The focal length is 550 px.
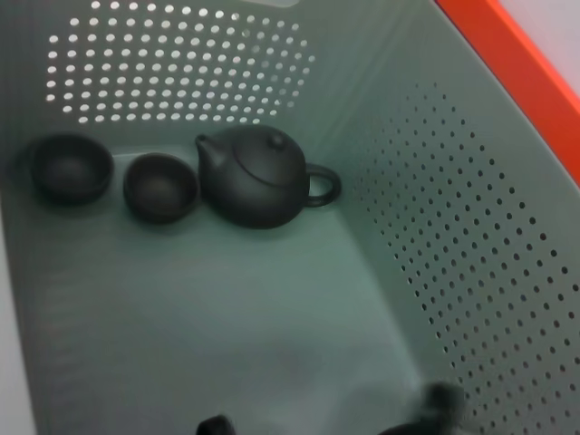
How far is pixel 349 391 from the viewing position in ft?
1.141

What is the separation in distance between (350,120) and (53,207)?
211mm

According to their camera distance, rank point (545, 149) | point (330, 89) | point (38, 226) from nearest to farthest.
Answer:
point (545, 149) < point (38, 226) < point (330, 89)

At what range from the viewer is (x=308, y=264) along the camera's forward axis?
1.298ft

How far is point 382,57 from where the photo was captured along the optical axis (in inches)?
14.49

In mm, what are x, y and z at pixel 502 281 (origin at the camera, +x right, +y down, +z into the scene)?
(117, 35, 314)

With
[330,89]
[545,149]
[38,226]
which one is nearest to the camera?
[545,149]

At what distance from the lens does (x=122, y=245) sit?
0.348 m

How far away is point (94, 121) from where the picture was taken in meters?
0.352

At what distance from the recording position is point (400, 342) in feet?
1.261

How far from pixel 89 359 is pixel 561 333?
0.250 m

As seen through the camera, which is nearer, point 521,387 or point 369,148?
point 521,387

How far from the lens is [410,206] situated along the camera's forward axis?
36.8 cm

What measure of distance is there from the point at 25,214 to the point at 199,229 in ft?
0.347

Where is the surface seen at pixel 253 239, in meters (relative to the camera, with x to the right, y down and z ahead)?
(-0.030, 0.014, 0.389)

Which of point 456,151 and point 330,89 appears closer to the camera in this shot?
point 456,151

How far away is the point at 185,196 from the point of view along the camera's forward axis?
36.8 centimetres

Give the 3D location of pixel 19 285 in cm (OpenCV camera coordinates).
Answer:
(-15.2, 3.6, 30.5)

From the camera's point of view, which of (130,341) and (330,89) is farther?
(330,89)

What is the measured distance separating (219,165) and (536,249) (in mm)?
197

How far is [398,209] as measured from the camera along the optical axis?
379 mm

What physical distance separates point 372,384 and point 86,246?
0.656 feet

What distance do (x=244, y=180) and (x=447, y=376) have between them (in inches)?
7.22
